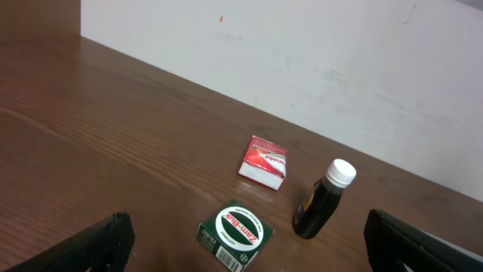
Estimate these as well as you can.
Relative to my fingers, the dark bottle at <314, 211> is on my right.
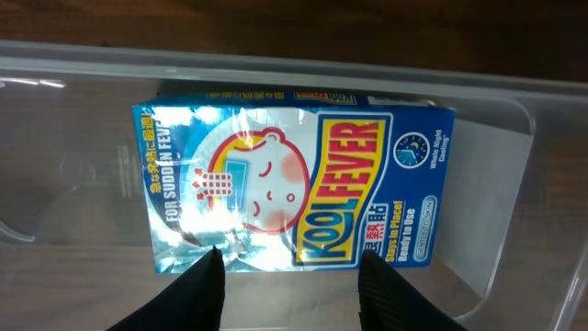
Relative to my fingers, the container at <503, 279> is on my right.
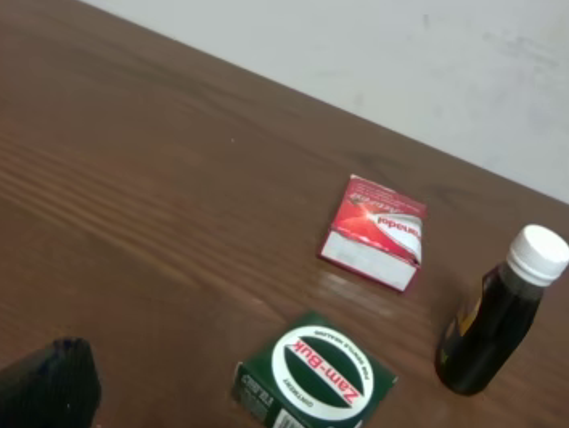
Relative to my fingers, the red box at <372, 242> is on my right.
